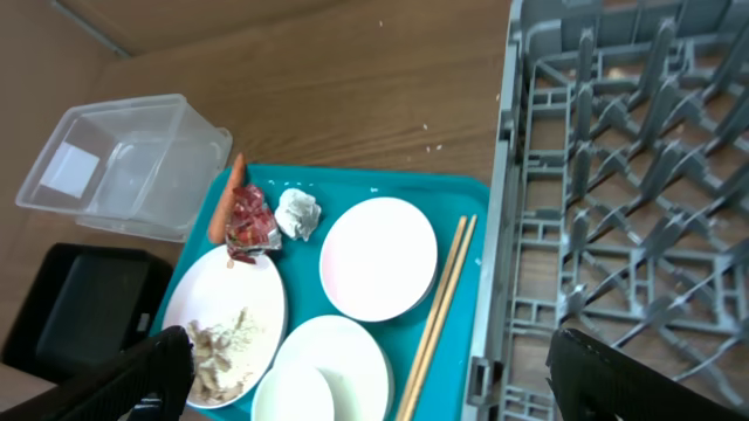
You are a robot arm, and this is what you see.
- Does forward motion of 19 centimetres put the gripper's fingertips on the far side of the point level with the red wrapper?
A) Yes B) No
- B
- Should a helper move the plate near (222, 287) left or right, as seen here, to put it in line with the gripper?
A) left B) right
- B
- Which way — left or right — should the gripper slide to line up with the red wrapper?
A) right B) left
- B
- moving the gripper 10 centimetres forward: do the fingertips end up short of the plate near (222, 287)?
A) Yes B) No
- A
